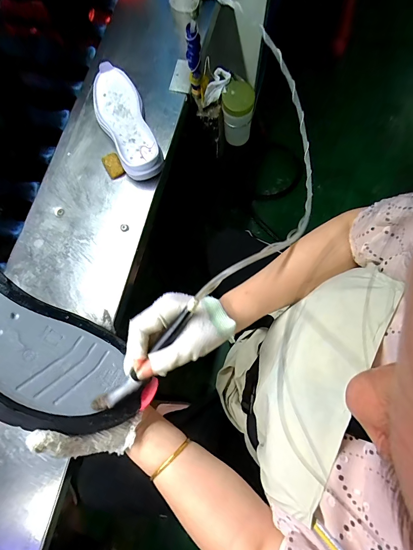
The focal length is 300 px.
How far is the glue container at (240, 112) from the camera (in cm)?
76.1
